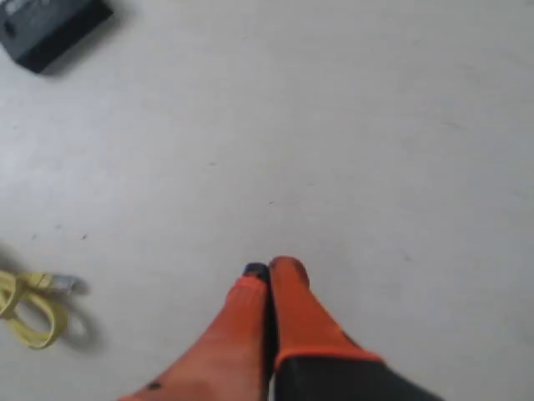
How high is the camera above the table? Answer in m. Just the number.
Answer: 0.284
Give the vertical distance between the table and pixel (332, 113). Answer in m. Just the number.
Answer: 0.000
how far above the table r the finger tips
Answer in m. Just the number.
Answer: 0.161
